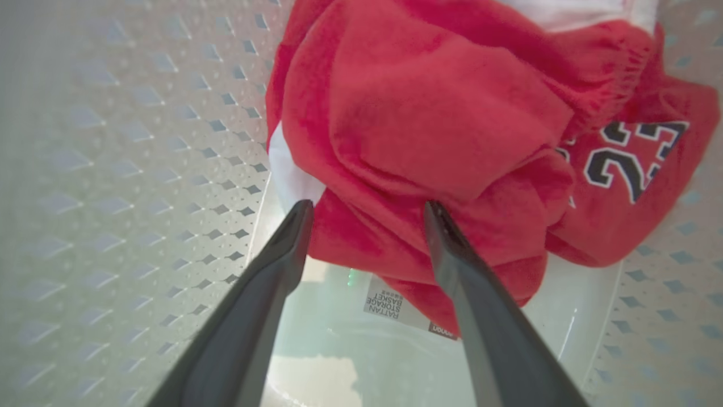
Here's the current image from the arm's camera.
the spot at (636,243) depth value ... 122 mm
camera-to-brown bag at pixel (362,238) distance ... not in the image
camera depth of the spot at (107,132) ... 73 mm
